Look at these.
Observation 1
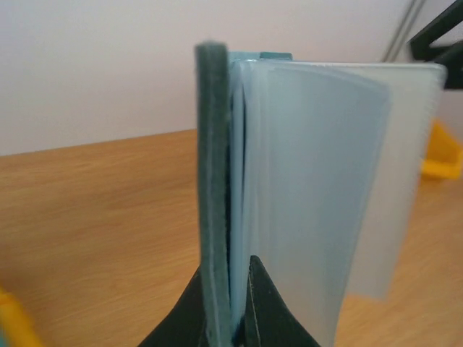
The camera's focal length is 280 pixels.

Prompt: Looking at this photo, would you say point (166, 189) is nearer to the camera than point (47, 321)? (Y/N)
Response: N

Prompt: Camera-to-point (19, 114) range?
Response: 48.3 cm

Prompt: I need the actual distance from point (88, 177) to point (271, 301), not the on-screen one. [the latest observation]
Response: 50.8 cm

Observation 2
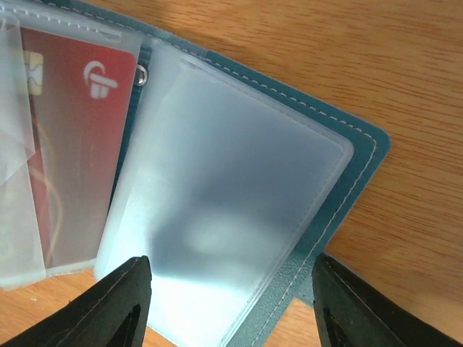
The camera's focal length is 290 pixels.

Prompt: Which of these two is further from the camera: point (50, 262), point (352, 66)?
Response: point (50, 262)

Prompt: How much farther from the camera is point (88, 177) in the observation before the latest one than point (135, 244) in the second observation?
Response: 38.9 cm

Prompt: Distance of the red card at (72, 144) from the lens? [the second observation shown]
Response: 8.7 cm

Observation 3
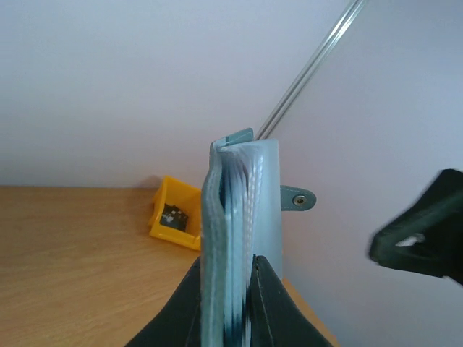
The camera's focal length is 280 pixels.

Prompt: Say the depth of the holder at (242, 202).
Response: 9.0 cm

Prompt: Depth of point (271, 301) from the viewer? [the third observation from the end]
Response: 6.4 cm

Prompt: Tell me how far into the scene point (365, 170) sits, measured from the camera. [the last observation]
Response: 75.5 cm

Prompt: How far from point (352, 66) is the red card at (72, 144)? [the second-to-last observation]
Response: 8.4 cm

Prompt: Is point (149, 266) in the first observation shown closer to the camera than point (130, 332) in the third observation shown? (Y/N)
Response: Y

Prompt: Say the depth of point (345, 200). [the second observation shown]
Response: 8.5 cm

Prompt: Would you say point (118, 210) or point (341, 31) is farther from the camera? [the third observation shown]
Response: point (341, 31)

